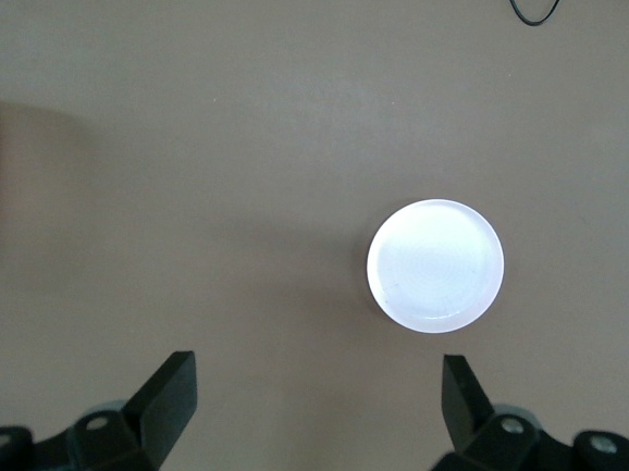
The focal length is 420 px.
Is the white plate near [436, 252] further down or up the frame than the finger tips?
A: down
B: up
B
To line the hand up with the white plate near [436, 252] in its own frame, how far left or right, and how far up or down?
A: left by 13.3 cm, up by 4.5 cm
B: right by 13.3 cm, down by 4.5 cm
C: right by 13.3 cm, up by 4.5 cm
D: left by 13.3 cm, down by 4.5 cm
B
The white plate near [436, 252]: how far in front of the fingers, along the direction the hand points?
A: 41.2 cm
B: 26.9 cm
A
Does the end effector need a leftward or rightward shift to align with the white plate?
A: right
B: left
A
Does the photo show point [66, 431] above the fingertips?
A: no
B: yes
A
